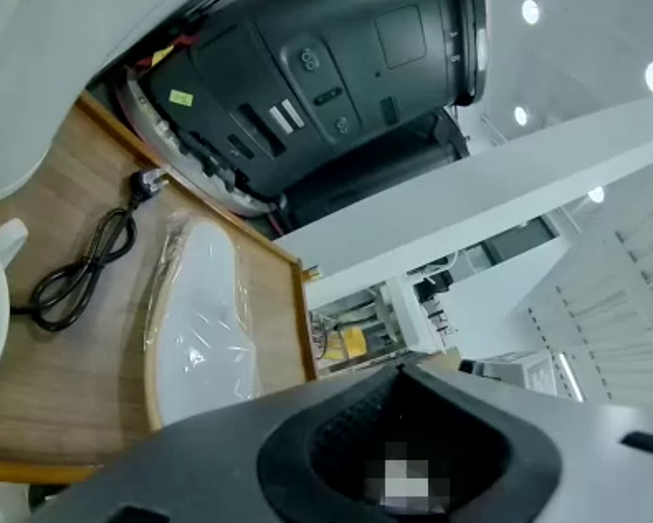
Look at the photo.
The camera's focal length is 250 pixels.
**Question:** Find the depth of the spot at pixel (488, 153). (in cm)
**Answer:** I'd estimate 70.9 centimetres.

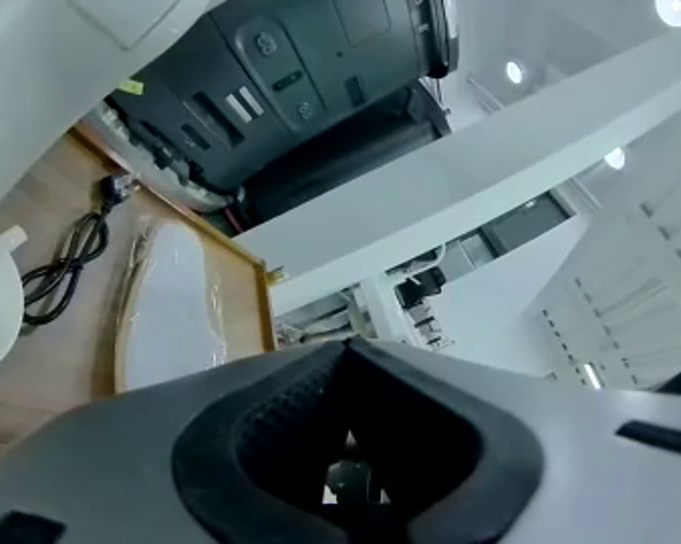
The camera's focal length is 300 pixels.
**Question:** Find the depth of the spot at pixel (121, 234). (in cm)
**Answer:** I'd estimate 28.6 centimetres.

